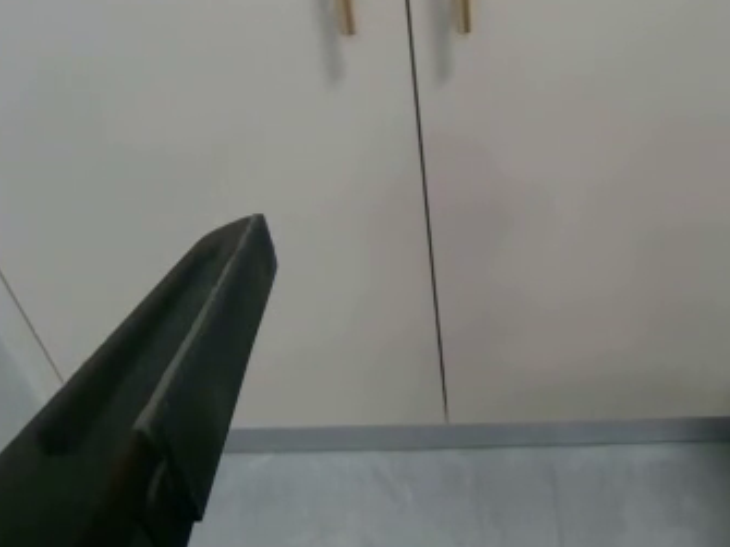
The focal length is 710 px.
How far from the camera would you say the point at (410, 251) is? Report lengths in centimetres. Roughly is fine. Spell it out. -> sixty-six centimetres
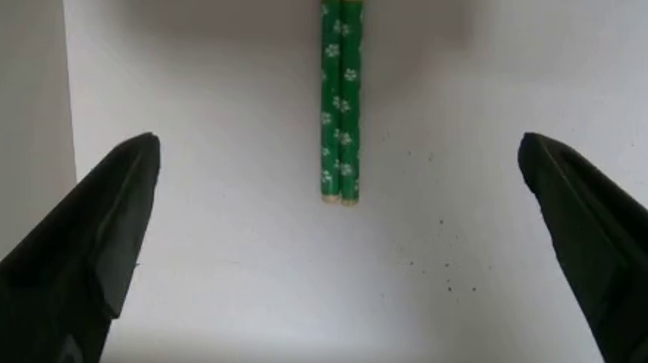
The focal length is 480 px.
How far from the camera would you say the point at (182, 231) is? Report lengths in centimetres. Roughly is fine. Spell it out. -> twenty-one centimetres
